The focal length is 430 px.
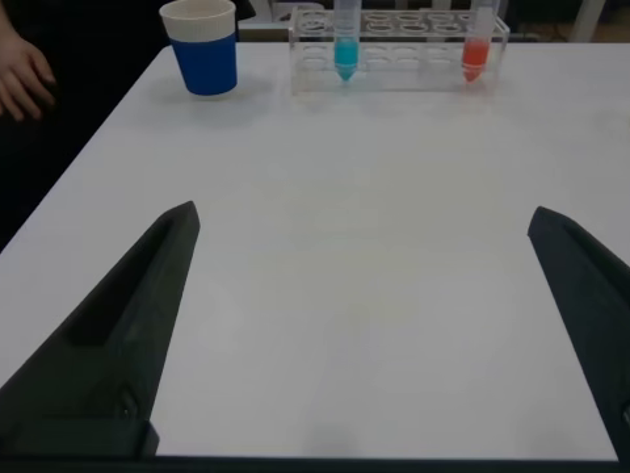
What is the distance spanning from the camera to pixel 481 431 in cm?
21.7

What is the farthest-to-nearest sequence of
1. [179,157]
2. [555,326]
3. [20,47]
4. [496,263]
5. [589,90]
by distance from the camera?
[20,47]
[589,90]
[179,157]
[496,263]
[555,326]

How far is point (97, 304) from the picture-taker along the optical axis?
8.7 cm

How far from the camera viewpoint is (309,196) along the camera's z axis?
14.09 inches

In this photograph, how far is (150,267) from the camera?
0.100m

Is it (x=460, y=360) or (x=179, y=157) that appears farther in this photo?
(x=179, y=157)

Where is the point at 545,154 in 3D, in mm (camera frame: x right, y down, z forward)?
(220, -78, 397)

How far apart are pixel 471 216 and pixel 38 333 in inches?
12.39

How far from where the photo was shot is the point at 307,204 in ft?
1.151

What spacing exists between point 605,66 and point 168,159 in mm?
560

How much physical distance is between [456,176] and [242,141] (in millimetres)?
207

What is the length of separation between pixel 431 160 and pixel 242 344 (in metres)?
0.245

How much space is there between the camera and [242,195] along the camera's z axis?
0.361 meters

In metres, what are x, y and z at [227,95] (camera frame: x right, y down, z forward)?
(-0.101, -0.163, 0.493)

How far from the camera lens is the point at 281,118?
1.485 feet

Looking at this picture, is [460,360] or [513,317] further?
[513,317]

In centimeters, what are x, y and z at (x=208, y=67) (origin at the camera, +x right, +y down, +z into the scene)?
(-11.4, -18.0, 45.4)

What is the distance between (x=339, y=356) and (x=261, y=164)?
207 millimetres

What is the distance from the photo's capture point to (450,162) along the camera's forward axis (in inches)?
15.38

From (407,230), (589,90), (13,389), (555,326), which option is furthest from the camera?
(589,90)

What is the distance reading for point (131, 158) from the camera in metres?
0.404

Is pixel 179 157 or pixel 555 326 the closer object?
pixel 555 326

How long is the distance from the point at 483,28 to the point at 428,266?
30.3 centimetres
